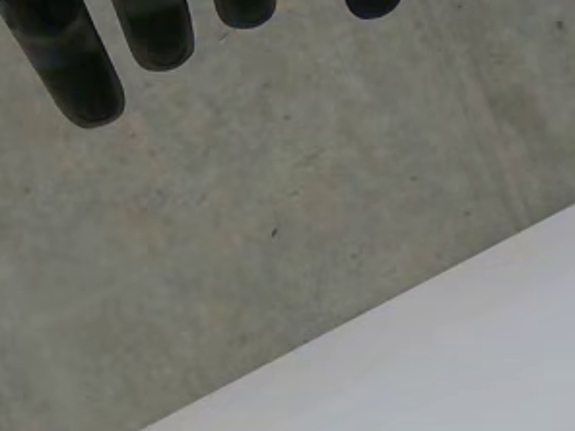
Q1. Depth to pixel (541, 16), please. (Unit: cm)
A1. approximately 64.2 centimeters

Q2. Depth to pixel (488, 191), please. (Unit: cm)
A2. approximately 64.7 centimeters

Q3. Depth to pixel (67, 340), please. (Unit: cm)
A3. approximately 61.6 centimeters

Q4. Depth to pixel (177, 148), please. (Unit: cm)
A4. approximately 61.4 centimeters

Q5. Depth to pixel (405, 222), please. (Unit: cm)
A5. approximately 64.2 centimeters

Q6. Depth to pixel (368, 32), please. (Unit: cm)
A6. approximately 62.4 centimeters

